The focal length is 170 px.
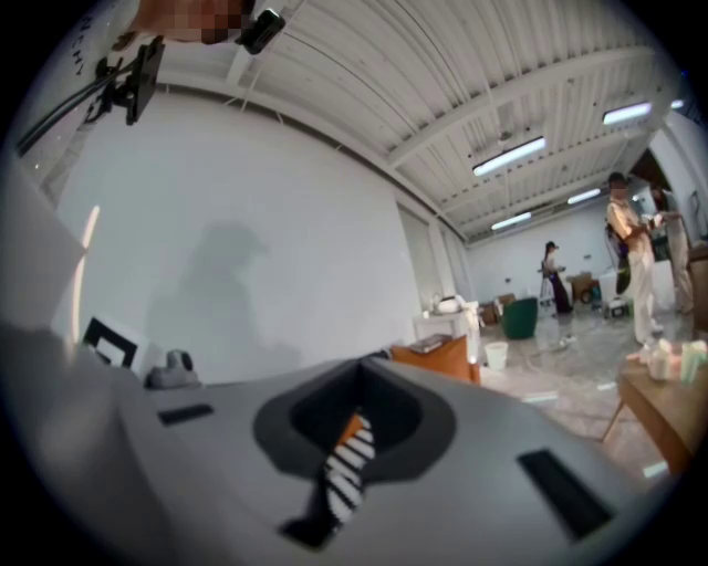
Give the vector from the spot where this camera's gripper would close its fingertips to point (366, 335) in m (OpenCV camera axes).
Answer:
(0.084, 0.392, 1.123)

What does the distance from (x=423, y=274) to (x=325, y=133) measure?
2399 mm

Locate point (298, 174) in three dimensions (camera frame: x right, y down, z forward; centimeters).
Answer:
(-47.7, -84.4, 119.5)

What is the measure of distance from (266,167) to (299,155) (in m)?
0.40

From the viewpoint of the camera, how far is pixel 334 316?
1.09m

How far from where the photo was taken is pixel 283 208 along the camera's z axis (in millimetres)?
1039

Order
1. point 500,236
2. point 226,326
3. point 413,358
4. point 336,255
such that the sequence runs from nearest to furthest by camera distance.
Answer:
point 226,326 < point 413,358 < point 336,255 < point 500,236

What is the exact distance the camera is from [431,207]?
3.13m

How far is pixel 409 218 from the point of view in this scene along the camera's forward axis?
9.707 ft

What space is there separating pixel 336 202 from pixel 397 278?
37.73 inches

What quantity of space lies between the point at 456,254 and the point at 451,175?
2381 mm

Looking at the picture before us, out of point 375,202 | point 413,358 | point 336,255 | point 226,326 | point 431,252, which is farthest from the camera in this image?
point 431,252

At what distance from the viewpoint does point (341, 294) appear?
117.8 centimetres

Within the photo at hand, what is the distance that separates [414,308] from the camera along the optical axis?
5.884 feet

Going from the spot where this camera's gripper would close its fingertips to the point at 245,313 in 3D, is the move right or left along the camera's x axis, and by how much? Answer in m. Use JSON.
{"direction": "left", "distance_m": 0.554}

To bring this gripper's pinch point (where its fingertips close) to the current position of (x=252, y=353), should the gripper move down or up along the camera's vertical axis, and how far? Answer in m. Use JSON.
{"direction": "down", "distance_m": 0.325}

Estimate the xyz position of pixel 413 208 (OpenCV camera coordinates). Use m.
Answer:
(1.080, -1.319, 2.964)

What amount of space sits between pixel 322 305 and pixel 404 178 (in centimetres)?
224.1

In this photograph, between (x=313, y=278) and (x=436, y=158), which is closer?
(x=313, y=278)

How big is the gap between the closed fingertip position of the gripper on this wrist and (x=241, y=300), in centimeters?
86.1

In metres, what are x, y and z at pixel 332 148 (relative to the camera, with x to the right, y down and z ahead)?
(-0.274, -1.459, 1.605)

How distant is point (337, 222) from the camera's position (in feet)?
4.42

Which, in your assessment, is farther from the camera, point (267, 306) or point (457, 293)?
point (457, 293)

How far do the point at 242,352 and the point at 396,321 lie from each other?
1.26 meters

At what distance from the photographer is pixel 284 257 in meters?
0.97

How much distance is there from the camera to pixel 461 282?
12.882 ft

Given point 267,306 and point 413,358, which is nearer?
point 267,306
